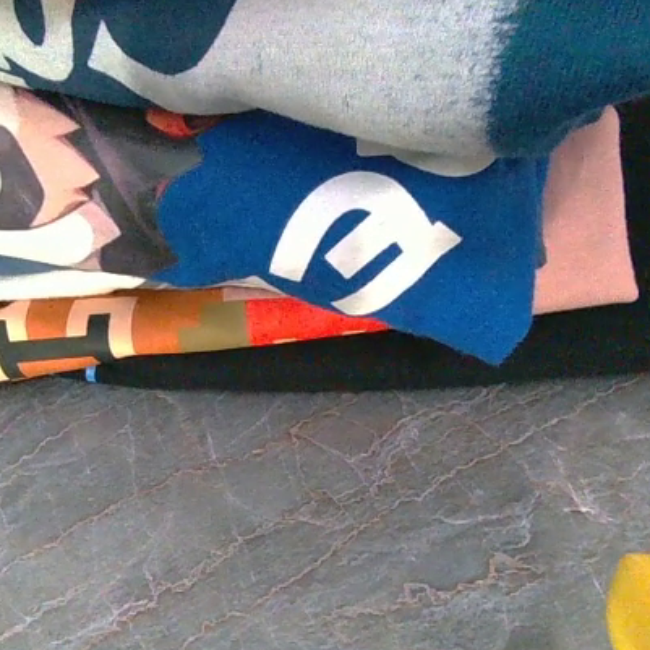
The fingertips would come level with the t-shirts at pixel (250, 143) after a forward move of 55 mm.
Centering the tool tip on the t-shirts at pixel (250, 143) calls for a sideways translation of 8 mm to the left.
